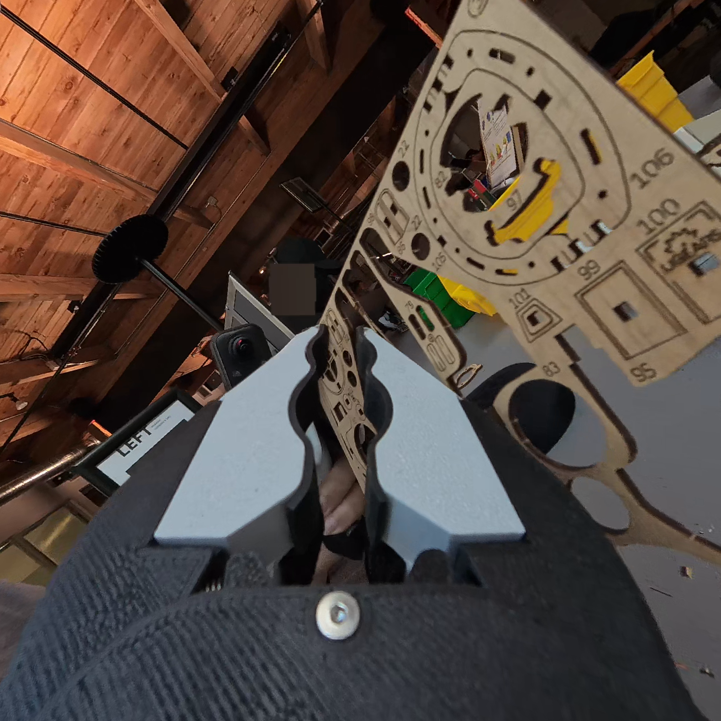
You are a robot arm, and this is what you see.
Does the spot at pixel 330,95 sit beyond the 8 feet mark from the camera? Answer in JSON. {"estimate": true}
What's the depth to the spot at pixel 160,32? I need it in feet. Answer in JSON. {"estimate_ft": 9.0}
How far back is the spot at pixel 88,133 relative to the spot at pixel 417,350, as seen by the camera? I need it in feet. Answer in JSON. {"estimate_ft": 6.4}
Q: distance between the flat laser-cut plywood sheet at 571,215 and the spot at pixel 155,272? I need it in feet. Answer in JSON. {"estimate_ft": 6.5}
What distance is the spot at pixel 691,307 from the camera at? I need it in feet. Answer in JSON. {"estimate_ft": 0.2}
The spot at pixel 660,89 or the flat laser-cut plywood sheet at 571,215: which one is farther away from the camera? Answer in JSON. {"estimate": "spot at pixel 660,89"}
